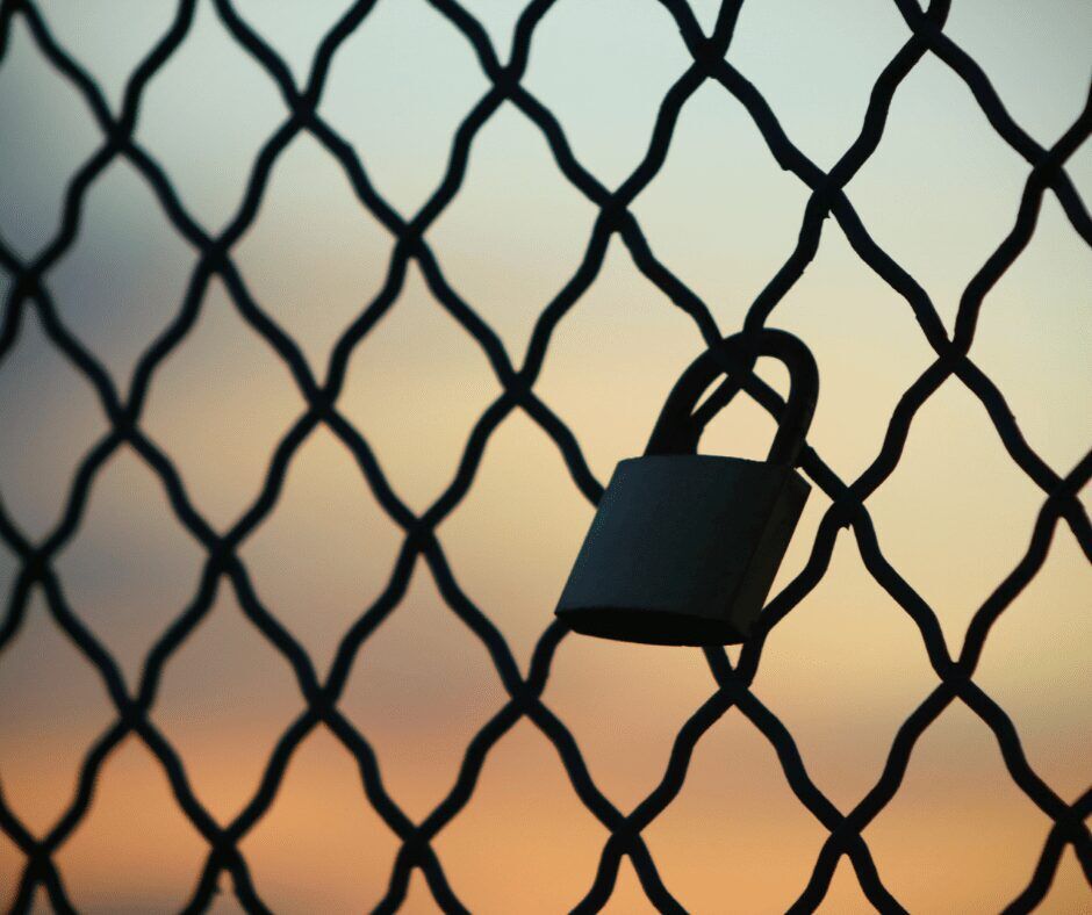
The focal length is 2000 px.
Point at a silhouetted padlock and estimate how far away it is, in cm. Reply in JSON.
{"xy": [694, 518], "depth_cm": 37.9}
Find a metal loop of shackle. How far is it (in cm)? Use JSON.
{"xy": [735, 360], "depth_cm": 43.1}
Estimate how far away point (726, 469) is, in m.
0.384
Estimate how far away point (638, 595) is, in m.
0.371
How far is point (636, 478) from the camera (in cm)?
38.9
